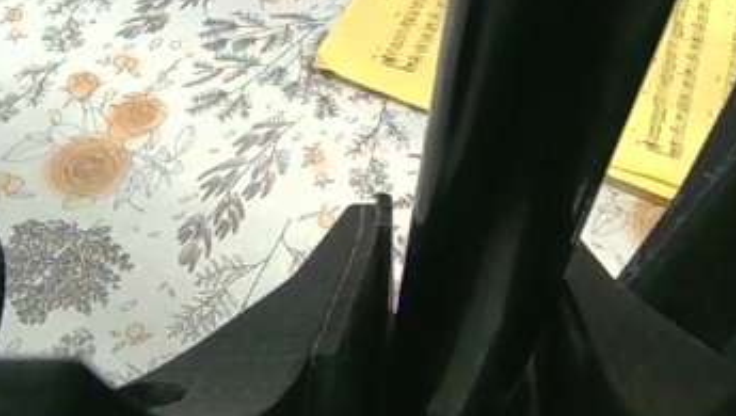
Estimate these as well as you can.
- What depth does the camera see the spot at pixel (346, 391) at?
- roughly 9.0cm
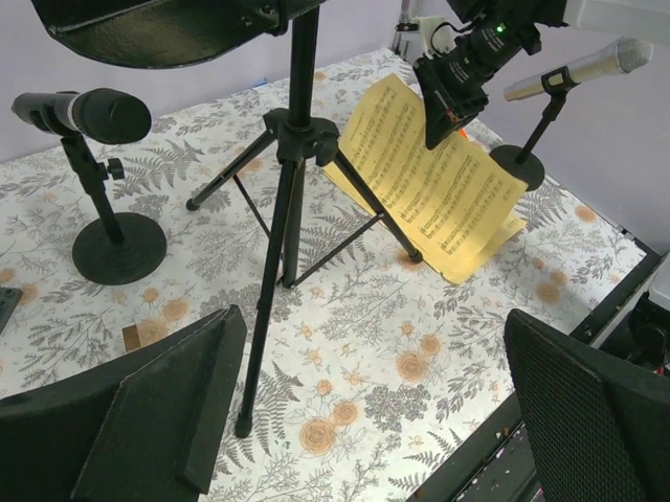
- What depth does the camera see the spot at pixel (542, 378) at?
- roughly 10.8cm
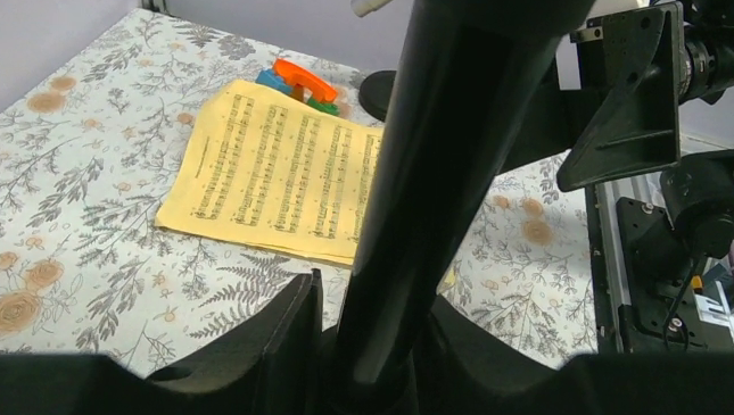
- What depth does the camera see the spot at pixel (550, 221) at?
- roughly 59.2cm
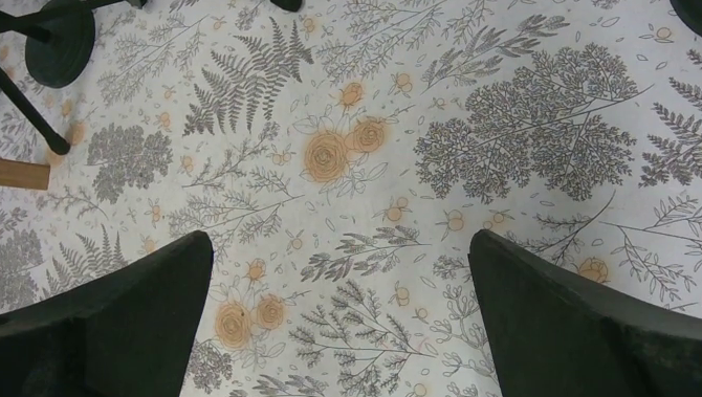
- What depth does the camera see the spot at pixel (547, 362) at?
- roughly 9.5cm
